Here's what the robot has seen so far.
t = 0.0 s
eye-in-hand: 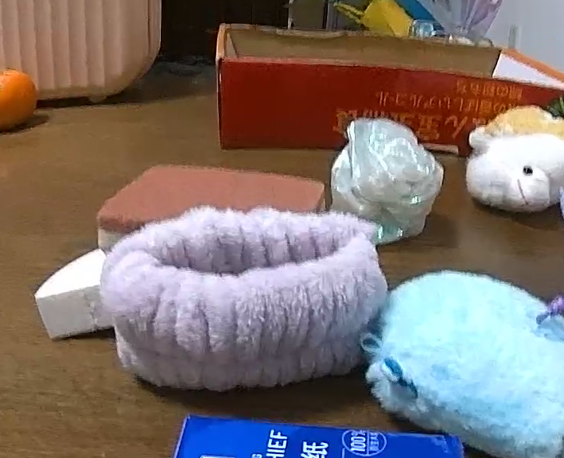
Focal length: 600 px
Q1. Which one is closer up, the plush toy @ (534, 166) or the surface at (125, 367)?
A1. surface at (125, 367)

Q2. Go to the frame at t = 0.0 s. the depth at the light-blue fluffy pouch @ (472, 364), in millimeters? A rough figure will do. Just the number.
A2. 177

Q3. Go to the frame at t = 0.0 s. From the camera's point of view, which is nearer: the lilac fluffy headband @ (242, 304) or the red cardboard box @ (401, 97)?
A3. lilac fluffy headband

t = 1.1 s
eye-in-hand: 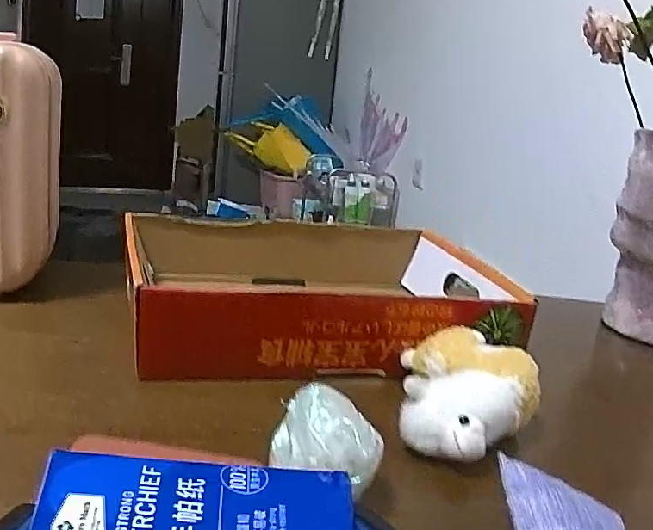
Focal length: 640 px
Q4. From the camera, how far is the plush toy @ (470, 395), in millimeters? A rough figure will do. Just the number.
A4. 396

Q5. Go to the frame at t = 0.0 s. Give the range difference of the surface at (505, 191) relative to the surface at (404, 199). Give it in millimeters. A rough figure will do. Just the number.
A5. 49

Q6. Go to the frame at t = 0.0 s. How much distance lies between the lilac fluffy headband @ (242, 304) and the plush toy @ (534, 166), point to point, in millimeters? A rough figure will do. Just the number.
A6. 253

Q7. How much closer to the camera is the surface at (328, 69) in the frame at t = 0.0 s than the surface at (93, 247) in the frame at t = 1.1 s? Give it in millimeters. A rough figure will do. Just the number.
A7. 888

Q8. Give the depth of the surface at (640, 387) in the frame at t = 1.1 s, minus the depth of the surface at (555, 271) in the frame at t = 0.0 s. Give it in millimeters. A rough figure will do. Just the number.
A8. 268

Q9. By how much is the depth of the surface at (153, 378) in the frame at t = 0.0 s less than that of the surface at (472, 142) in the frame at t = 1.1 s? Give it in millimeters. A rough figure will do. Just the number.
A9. 1523

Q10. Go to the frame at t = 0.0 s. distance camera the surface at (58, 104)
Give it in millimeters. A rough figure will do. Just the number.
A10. 592

